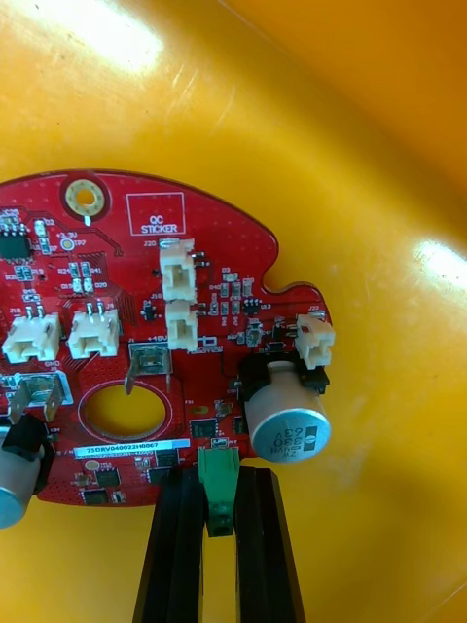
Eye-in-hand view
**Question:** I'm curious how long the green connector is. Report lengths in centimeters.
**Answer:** 2.4 centimeters

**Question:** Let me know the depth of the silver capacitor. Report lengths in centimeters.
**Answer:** 8.1 centimeters

